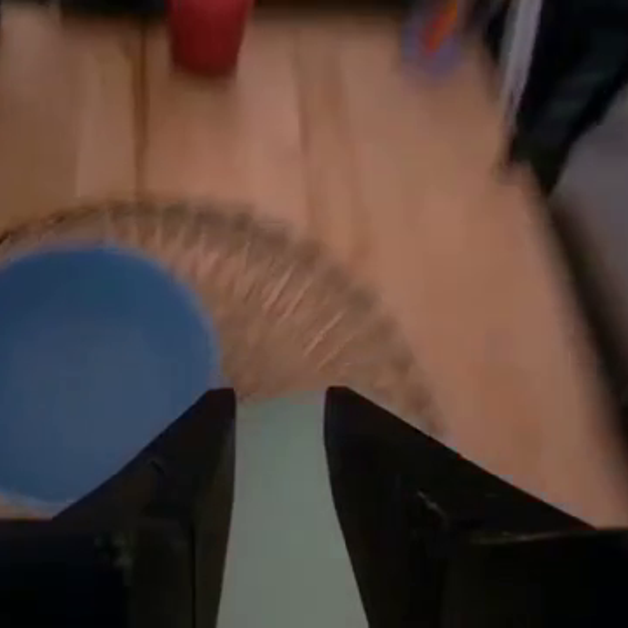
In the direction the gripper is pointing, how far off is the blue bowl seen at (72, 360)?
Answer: 0.217 meters
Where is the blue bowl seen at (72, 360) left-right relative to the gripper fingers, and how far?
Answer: Left by 0.111 meters
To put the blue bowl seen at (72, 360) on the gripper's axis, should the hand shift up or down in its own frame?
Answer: Down
